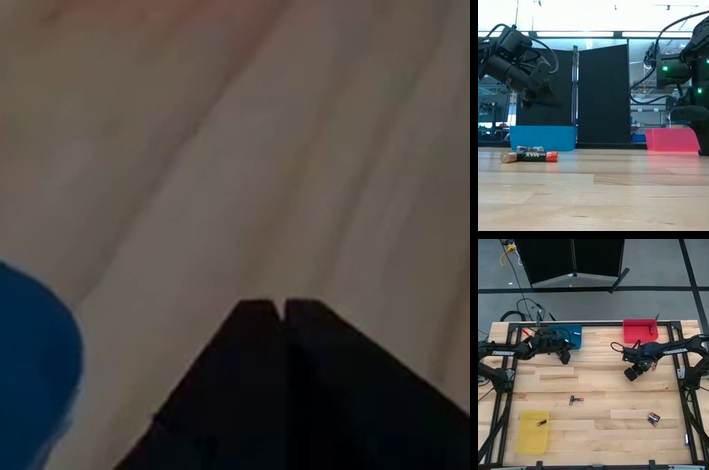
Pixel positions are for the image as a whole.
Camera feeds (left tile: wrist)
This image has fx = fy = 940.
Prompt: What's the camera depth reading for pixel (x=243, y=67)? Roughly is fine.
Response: about 32 centimetres

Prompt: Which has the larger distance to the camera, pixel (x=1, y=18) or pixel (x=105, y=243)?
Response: pixel (x=1, y=18)

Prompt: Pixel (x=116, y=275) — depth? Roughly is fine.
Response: about 26 centimetres

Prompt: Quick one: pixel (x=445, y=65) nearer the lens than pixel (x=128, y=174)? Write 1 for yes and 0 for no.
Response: 0

